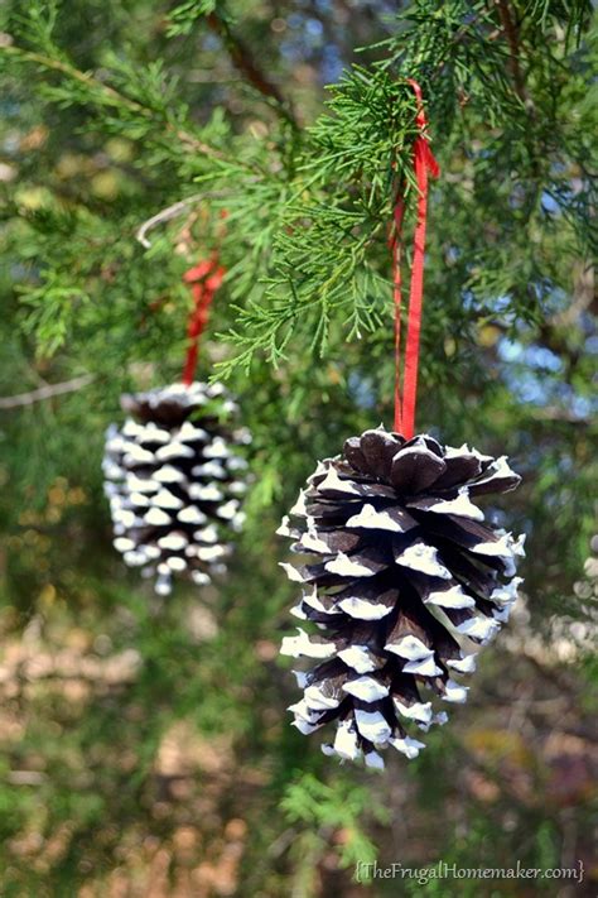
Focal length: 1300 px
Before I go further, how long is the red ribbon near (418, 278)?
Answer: Approximately 10.6 centimeters.
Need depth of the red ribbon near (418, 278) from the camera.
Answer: Approximately 38.5 centimeters.
